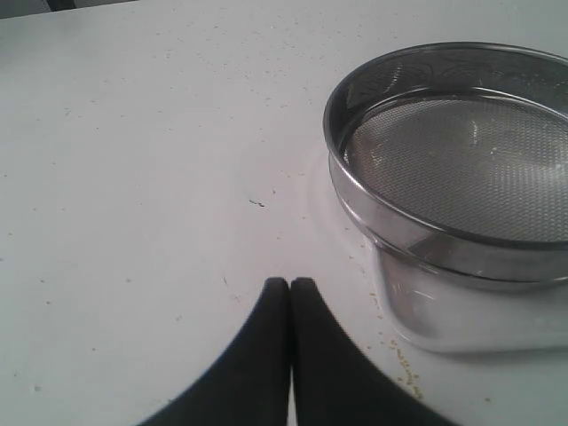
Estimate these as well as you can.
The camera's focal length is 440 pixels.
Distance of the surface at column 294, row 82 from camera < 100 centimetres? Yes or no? Yes
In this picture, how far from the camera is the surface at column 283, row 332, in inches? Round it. 3 inches
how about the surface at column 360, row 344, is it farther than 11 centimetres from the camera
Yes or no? Yes
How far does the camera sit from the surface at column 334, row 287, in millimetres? 266 millimetres
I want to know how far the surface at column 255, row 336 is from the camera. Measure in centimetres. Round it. 9 centimetres
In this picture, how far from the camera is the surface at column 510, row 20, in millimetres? 494 millimetres
